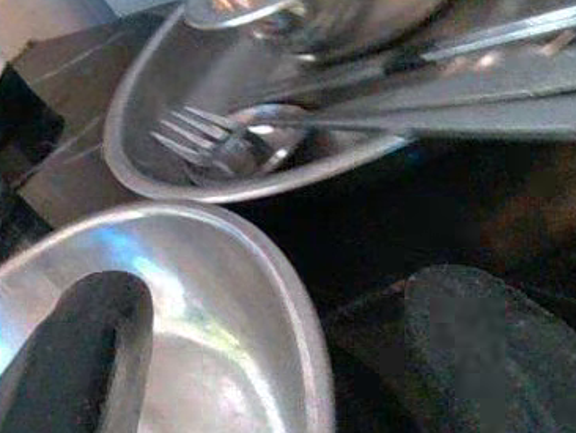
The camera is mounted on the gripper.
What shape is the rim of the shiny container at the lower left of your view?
Its rim is curved and rounded.
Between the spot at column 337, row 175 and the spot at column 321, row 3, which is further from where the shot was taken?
the spot at column 321, row 3
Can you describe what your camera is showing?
Two shiny metal containers are seen close up, the upper one holding metal utensils, with two dark gripper fingers at the bottom of the view.
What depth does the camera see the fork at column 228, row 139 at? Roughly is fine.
0.22 meters
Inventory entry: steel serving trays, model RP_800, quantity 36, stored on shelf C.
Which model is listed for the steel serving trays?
The listed model is RP_800.
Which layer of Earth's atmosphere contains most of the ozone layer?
The stratosphere
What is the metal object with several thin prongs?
A fork
